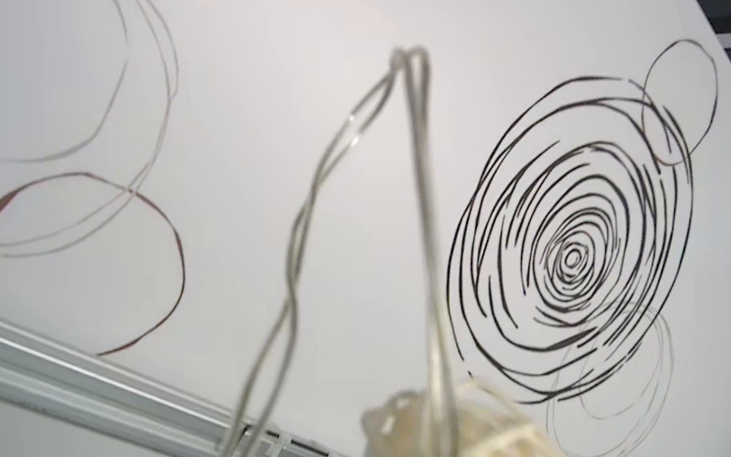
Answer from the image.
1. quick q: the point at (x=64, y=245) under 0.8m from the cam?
Yes
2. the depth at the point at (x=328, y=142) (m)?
0.408m, roughly.
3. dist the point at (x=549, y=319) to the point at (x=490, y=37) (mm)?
About 266mm, straight-line.
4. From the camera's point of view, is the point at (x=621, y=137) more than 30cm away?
Yes
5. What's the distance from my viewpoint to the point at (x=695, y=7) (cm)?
Somewhere near 55.2cm.
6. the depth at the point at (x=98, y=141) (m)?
Roughly 0.340m.
